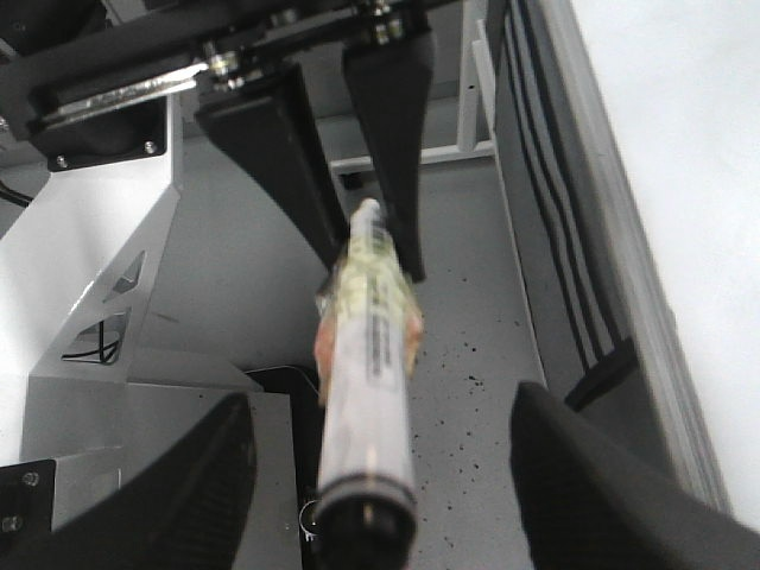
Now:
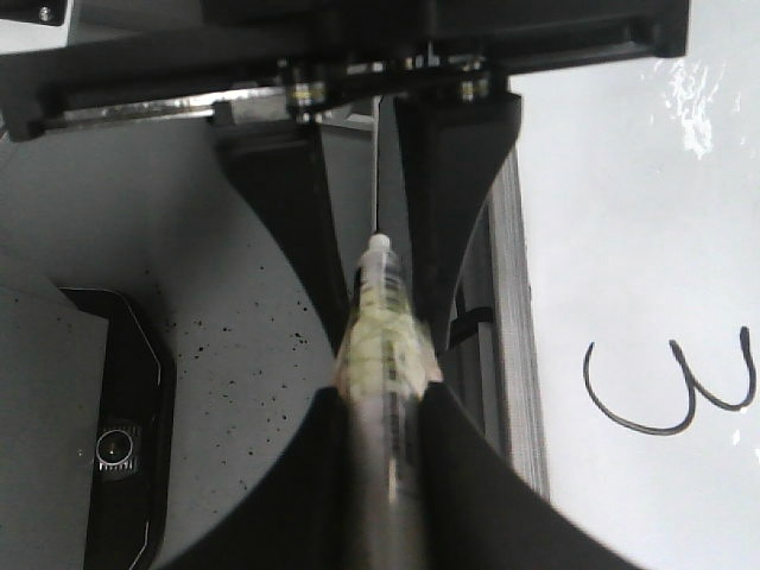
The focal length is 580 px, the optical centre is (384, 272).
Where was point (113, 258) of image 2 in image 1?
[289, 334]
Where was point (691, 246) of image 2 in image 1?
out of view
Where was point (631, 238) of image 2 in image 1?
out of view
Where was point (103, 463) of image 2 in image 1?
[309, 535]
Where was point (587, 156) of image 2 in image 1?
[711, 131]
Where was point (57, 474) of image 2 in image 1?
[266, 553]
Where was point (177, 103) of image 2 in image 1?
moved
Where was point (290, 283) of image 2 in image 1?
[453, 325]
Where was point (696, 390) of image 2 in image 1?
out of view
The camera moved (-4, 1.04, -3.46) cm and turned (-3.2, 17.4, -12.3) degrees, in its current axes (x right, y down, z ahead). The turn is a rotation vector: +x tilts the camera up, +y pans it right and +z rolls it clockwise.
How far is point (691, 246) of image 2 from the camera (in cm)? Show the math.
Same point in image 1: out of view, so can't triangulate
Depth ≈ 28.3 cm
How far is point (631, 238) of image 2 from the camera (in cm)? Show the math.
Same point in image 1: out of view, so can't triangulate
Depth ≈ 30.2 cm
